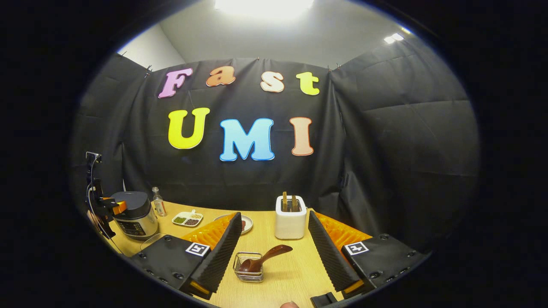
- depth of the surface at [205, 171]
Report lengths in m. Number only.
= 0.826
- Figure out the depth difference between the surface at [242, 162] and the closer toaster near [290, 217]
Report lengths in m. Number only.
= 0.435
- Find the real distance, not the image one, between the surface at [205, 171] and the toaster near [290, 217]. Report lengths in m. Number only.
= 0.660
- Hey, which is nearer the camera, the surface at [185, 191] or the surface at [312, 205]?
= surface at [185, 191]
- From the viewpoint of this shot, is the surface at [341, 220] under 0.59 meters away?
= No
- Find the depth of the surface at [188, 150]. Report lengths in m. Number only.
= 0.795
- i need the depth for the surface at [303, 155]
Report lengths in m. Number only.
= 0.962
